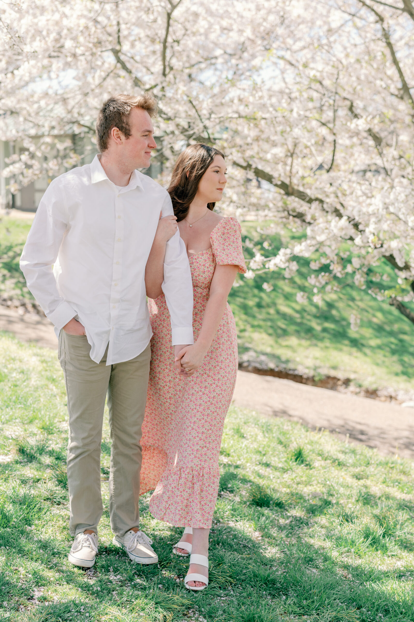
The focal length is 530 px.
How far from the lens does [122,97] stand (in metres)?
2.30

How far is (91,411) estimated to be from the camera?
93.6 inches

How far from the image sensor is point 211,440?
2.49 meters

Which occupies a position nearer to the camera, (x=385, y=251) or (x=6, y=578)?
(x=6, y=578)

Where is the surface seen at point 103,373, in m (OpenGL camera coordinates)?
(-0.46, -0.28, -2.38)

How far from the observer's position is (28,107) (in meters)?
6.88

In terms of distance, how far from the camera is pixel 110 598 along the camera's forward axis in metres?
2.11

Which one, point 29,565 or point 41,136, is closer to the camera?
point 29,565

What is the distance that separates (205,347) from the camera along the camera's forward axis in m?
2.40

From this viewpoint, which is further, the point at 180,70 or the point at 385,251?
the point at 180,70

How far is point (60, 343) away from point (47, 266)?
368 mm

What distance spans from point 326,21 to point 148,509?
268 inches

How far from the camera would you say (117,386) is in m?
2.47

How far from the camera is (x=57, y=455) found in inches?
129

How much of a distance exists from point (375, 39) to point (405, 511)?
4466 mm

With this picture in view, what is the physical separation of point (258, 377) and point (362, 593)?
4.47 metres

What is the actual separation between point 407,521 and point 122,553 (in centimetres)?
169

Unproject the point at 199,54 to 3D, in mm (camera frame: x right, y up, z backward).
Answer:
(-92, 3196, -6617)

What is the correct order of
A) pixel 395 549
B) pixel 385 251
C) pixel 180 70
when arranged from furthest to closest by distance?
pixel 180 70, pixel 385 251, pixel 395 549

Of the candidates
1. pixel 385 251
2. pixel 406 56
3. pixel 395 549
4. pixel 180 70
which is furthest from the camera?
pixel 406 56

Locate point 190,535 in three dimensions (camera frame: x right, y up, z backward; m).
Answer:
(-0.08, -1.11, -2.62)

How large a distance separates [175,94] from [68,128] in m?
1.92

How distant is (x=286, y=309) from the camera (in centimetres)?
998
